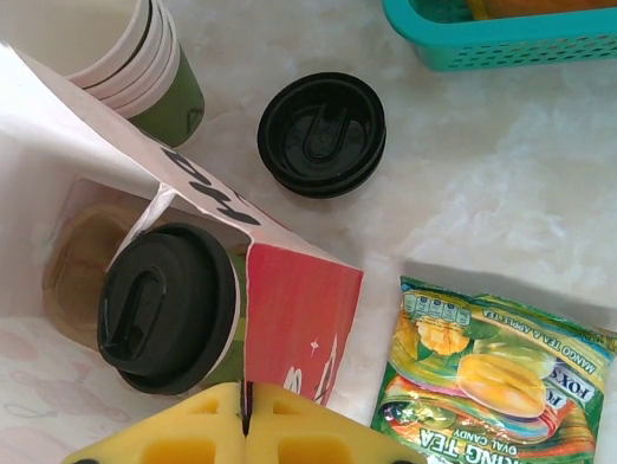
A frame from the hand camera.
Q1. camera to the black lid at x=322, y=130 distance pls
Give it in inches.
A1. Maybe 13.5 in.

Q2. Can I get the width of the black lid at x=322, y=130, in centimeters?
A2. I'd say 8.9 cm.

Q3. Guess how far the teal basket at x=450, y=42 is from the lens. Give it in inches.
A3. 9.7 in from the camera.

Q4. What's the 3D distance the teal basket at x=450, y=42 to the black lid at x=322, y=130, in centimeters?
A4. Straight line: 11.3 cm.

